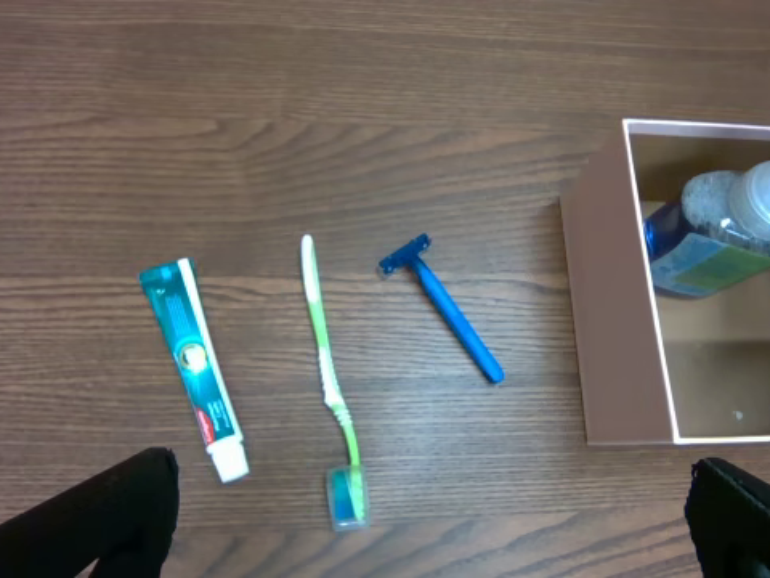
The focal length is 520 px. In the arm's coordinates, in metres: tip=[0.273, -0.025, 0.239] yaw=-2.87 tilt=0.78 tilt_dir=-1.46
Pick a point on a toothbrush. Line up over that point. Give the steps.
Toothbrush: at (347, 484)
Going straight down, the gripper lands at: (374, 462)
Error right in the picture ≈ -0.017 m
Error up in the picture ≈ -0.012 m
Picture right, in the arm's axes = (cos(yaw), sin(yaw)) = (cos(-2.87), sin(-2.87)) = (-0.963, -0.268)
Picture up, in the arm's axes = (-sin(yaw), cos(yaw)) = (0.268, -0.963)
Move = error right × picture right + error up × picture up = -0.017 × (-0.963, -0.268) + (-0.012) × (0.268, -0.963) = (0.013, 0.016) m
Goal = tip + move = (0.273, -0.025) + (0.013, 0.016) = (0.286, -0.009) m
Length of the move = √(0.013² + 0.016²) = 0.021 m
Already lined up (within 0.02 m)? 0.021 ≥ 0.02, so no
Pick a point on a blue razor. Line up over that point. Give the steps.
Blue razor: at (405, 257)
Going straight down, the gripper lands at: (374, 462)
Error right in the picture ≈ 0.015 m
Error up in the picture ≈ 0.135 m
Picture right, in the arm's axes = (cos(yaw), sin(yaw)) = (cos(-2.87), sin(-2.87)) = (-0.963, -0.268)
Picture up, in the arm's axes = (-sin(yaw), cos(yaw)) = (0.268, -0.963)
Move = error right × picture right + error up × picture up = 0.015 × (-0.963, -0.268) + 0.135 × (0.268, -0.963) = (0.022, -0.134) m
Goal = tip + move = (0.273, -0.025) + (0.022, -0.134) = (0.295, -0.159) m
Length of the move = √(0.022² + (-0.134)²) = 0.136 m
Already lined up (within 0.02 m)? 0.136 ≥ 0.02, so no
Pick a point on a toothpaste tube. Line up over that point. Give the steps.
Toothpaste tube: at (169, 280)
Going straight down, the gripper lands at: (374, 462)
Error right in the picture ≈ -0.137 m
Error up in the picture ≈ 0.111 m
Picture right, in the arm's axes = (cos(yaw), sin(yaw)) = (cos(-2.87), sin(-2.87)) = (-0.963, -0.268)
Picture up, in the arm's axes = (-sin(yaw), cos(yaw)) = (0.268, -0.963)
Move = error right × picture right + error up × picture up = -0.137 × (-0.963, -0.268) + 0.111 × (0.268, -0.963) = (0.162, -0.070) m
Goal = tip + move = (0.273, -0.025) + (0.162, -0.070) = (0.435, -0.095) m
Length of the move = √(0.162² + (-0.070)²) = 0.176 m
Already lined up (within 0.02 m)? 0.176 ≥ 0.02, so no
